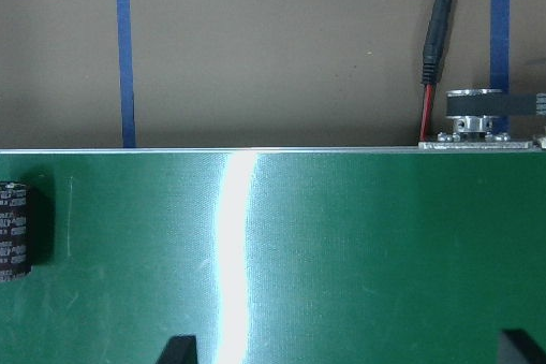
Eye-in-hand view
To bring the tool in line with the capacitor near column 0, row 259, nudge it left.
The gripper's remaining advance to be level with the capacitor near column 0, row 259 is 12 centimetres.
